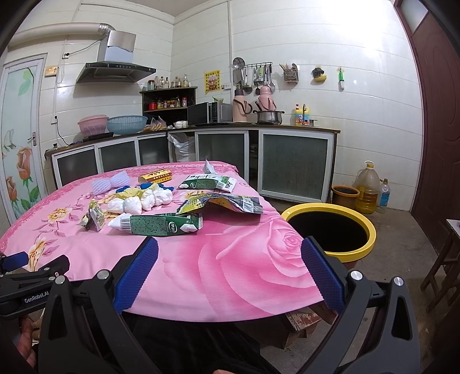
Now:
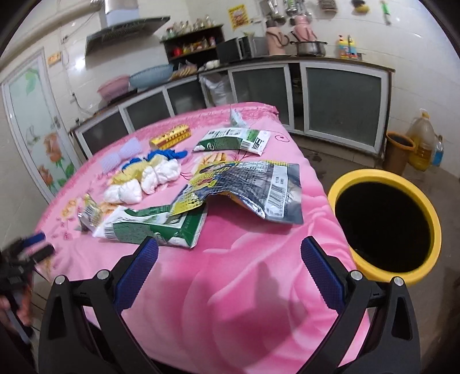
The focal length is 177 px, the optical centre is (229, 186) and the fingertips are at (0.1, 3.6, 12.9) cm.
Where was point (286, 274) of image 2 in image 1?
[262, 240]
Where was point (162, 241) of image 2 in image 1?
[173, 229]
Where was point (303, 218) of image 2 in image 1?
[265, 219]
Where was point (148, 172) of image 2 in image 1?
[148, 193]
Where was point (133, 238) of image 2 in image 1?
[146, 229]
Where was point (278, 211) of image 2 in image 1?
[250, 211]
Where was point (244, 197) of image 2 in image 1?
[231, 201]
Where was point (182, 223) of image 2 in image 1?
[189, 217]
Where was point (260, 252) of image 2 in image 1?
[243, 232]
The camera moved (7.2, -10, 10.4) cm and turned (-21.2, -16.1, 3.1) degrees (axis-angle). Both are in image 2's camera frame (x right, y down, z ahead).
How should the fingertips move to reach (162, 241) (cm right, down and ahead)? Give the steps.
In image 1: (173, 229)
Lens distortion: small
Without the rotation = (173, 229) rotated by (21.2, 16.1, -3.1) degrees = (226, 163)
Disparity in y = 163 - 241 = -78 px
Pixels from centre = 163 - 186 = -23 px
Depth = (focal length · move down - pixels from centre · move ahead) / disparity = (177 · (-10) - (-23) · 10.4) / (-78) = (-1770 - (-239.2)) / (-78) = -1530.8 / (-78) = 19.6 cm
Right of the camera ≈ -8.2 cm
Down from the camera ≈ 6.6 cm
From the fingertips = (right, down, depth) - fingertips = (-8.2, 6.6, 19.6) - (0.1, 3.6, 12.9) = (-8.3, 3.0, 6.7) cm
Would closing now pinch that exact spot? no
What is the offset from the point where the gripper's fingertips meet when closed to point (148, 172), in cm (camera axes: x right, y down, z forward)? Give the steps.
In image 1: (148, 193)
Lens distortion: small
Without the rotation = (148, 193) rotated by (21.2, 16.1, -3.1) degrees = (199, 130)
Disparity in x = 199 - 148 = 51 px
Pixels from centre = 199 - 229 = -30 px
Depth = (focal length · move right - pixels from centre · move ahead) / disparity = (177 · 7.2 - (-30) · 10.4) / 51 = (1274.4 - (-312)) / 51 = 1586.4 / 51 = 31.1 cm
Right of the camera ≈ -15.6 cm
Down from the camera ≈ -2.7 cm
From the fingertips = (right, down, depth) - fingertips = (-15.6, -2.7, 31.1) - (0.1, 3.6, 12.9) = (-15.7, -6.3, 18.2) cm
Would closing now pinch that exact spot? no
